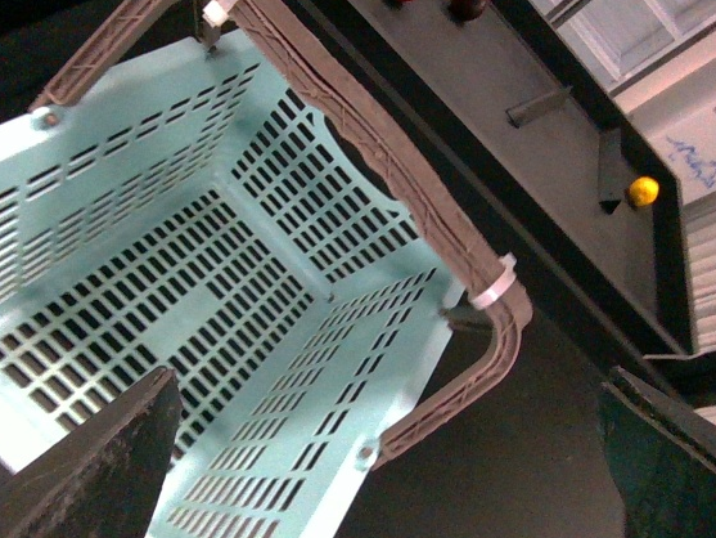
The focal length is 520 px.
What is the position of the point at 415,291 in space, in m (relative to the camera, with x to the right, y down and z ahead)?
(0.054, 0.021, 0.481)

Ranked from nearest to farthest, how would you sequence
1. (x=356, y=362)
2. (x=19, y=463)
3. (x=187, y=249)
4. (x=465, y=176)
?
(x=19, y=463), (x=356, y=362), (x=187, y=249), (x=465, y=176)

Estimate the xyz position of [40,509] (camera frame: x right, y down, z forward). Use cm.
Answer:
(-3.9, 2.9, 6.1)

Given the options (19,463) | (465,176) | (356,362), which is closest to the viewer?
(19,463)

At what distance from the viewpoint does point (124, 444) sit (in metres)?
0.076

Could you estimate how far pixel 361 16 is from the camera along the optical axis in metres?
0.789

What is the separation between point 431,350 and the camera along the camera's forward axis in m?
0.382

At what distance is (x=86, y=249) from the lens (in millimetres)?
437

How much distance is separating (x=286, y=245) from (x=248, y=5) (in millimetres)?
344

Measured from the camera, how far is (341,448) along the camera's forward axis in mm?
329

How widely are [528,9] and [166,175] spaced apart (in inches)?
47.68

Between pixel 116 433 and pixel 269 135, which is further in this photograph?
pixel 269 135

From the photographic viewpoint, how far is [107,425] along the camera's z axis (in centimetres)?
7.7

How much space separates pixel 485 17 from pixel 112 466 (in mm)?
1424

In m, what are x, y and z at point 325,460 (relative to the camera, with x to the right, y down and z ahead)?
(-0.021, 0.123, 0.327)

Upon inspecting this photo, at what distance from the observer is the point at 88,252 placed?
0.439 meters

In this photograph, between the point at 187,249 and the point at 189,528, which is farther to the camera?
the point at 187,249

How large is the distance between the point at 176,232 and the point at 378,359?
24.8cm

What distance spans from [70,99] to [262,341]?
312 mm

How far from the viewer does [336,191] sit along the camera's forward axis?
1.710 feet

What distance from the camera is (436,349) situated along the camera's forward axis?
1.267 feet

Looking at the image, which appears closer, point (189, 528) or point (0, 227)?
point (0, 227)

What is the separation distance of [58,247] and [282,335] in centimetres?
23.3
